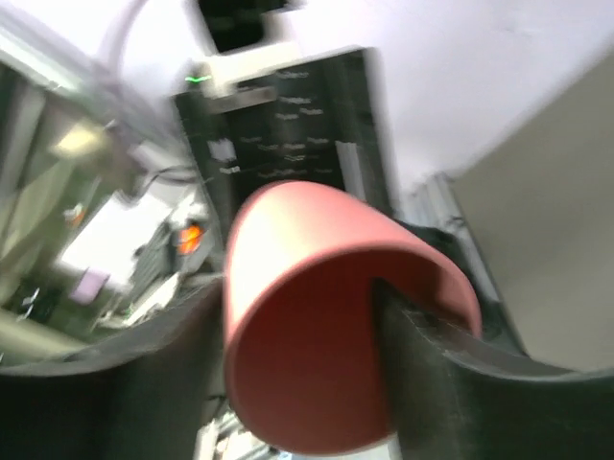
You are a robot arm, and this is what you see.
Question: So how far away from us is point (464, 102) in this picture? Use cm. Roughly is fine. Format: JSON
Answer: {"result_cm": 71}

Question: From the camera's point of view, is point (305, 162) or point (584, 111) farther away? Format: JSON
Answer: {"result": "point (584, 111)"}

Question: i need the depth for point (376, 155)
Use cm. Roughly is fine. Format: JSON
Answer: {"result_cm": 19}

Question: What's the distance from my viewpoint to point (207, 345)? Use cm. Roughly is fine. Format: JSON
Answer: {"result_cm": 12}

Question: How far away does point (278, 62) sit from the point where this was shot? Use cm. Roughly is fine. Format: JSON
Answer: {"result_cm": 22}

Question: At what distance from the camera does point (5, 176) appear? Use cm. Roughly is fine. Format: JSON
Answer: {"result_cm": 372}

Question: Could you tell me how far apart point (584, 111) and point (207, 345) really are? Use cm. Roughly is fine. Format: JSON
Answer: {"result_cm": 65}

